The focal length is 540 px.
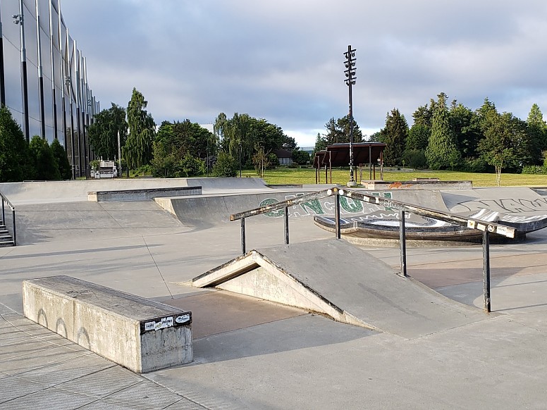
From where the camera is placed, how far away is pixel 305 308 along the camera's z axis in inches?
218

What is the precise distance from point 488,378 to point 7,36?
34807 millimetres

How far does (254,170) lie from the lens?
57.0 m

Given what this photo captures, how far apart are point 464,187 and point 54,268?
75.8 ft

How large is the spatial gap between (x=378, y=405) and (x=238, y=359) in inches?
49.0

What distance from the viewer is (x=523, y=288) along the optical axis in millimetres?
6688

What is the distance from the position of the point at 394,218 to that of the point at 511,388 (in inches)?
443

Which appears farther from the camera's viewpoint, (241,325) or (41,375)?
(241,325)

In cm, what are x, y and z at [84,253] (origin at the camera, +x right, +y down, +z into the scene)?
(-383, 98, 1085)

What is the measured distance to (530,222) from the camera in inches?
450

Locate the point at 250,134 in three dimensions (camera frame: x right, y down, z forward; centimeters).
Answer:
(-235, -711, 5486)

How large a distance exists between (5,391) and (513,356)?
362cm

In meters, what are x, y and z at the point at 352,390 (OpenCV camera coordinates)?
(0.49, 1.18, 3.45)

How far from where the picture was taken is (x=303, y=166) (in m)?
70.2

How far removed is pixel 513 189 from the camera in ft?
78.8

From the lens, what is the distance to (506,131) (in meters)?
64.4

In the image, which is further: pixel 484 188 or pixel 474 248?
pixel 484 188

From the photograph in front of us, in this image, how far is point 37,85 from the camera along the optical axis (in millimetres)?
38245

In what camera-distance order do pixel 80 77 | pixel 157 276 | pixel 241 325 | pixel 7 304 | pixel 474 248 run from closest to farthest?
pixel 241 325
pixel 7 304
pixel 157 276
pixel 474 248
pixel 80 77

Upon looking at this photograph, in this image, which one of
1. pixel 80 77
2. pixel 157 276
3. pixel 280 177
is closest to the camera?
pixel 157 276

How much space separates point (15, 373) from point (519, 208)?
20.7 metres

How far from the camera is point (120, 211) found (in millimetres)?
15937

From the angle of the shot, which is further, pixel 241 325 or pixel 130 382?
pixel 241 325
